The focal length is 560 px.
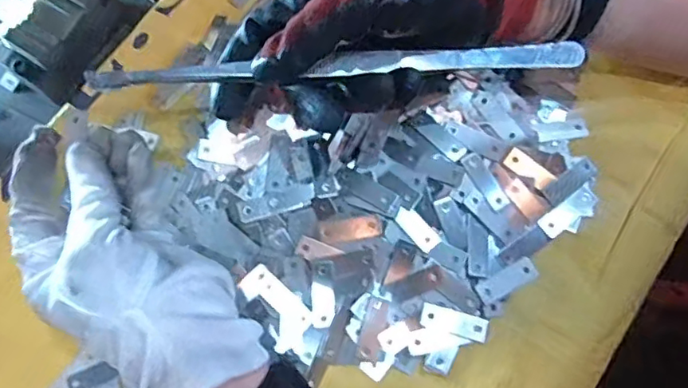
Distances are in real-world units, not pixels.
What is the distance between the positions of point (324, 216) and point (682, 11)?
0.21 metres

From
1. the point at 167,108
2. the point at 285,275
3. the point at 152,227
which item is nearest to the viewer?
the point at 152,227

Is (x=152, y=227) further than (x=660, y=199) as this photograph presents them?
No

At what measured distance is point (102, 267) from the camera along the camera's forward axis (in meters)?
0.23

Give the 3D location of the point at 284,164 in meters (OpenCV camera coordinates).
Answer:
(-0.036, -0.018, 0.324)

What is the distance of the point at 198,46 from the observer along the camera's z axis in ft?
1.21

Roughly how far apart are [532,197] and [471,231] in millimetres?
42

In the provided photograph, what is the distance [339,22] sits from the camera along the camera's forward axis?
25.4 centimetres

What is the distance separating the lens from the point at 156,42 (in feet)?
1.20

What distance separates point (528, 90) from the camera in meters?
0.35

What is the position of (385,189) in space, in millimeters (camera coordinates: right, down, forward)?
(22, -3, 324)

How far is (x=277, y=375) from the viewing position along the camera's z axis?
10.39 inches

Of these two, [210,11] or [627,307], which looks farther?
[210,11]

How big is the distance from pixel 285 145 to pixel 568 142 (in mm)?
166

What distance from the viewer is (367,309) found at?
0.32 m

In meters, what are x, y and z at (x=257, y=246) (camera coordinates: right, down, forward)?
(-0.050, 0.029, 0.317)

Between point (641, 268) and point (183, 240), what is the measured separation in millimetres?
254

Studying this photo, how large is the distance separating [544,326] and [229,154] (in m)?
0.20

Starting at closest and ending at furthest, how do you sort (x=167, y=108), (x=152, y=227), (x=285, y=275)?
(x=152, y=227)
(x=285, y=275)
(x=167, y=108)

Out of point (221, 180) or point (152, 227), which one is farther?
point (221, 180)

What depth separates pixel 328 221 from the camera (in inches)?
12.55

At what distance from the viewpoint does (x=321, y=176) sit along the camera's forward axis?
1.063ft

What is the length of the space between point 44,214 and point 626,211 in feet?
1.02
